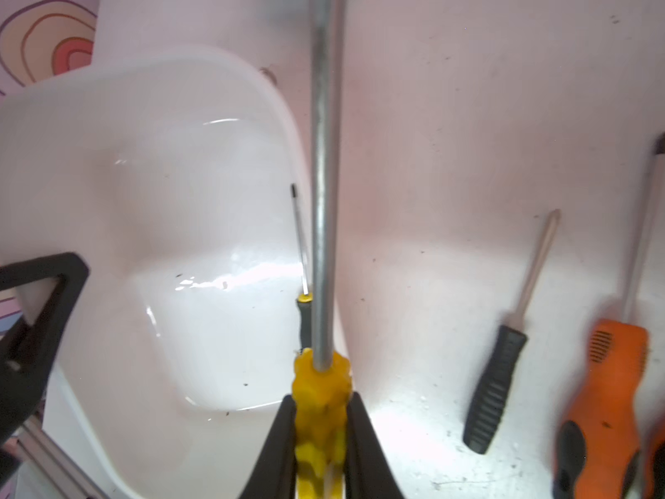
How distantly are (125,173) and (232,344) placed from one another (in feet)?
0.46

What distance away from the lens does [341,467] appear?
6.4 centimetres

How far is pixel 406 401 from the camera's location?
0.667 feet

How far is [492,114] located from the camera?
0.19 m

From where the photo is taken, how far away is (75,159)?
0.17 metres

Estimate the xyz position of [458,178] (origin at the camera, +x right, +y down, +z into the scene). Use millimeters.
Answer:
(87, -46, 196)

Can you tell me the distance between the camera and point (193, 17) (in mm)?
316

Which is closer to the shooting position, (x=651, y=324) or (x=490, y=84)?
(x=651, y=324)

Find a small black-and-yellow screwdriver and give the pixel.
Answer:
[302,312]

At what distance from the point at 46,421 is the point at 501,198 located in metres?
0.64

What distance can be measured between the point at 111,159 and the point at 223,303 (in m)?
0.12

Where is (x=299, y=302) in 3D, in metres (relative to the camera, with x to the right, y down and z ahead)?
(-0.025, 0.037, 0.209)

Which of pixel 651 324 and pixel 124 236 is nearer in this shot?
pixel 651 324

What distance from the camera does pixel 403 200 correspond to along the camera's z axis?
209mm

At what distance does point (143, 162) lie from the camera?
189 millimetres

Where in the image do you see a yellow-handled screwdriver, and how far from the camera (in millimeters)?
[320, 389], 74 millimeters

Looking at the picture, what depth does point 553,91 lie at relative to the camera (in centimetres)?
17.8

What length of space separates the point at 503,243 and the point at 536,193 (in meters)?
0.03

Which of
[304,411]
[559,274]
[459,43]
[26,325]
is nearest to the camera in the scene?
[304,411]
